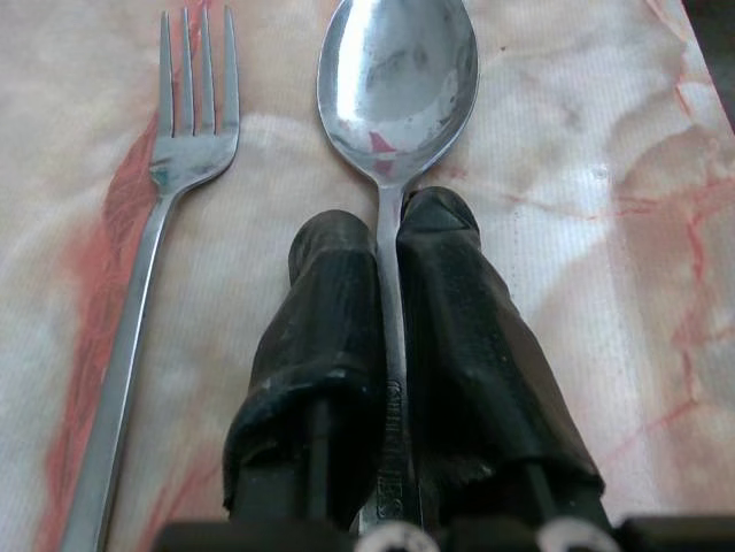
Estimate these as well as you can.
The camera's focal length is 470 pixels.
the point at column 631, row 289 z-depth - 9.7 centimeters.
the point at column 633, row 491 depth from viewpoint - 8.0 centimeters.
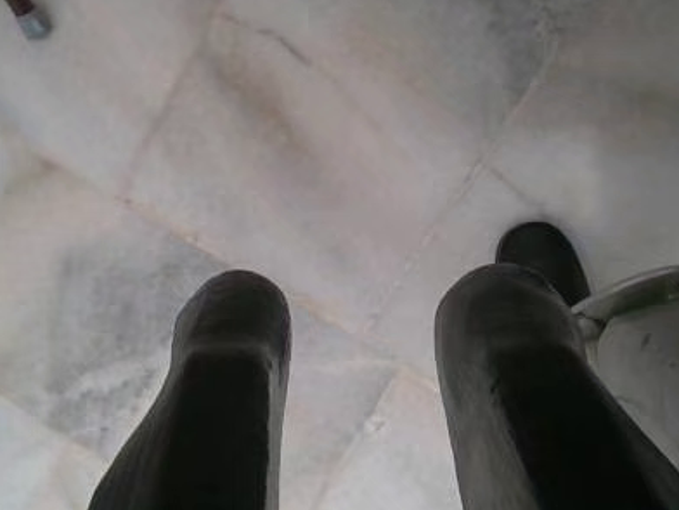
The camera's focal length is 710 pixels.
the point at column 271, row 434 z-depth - 6.9 centimeters.
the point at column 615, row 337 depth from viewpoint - 26.6 centimeters.
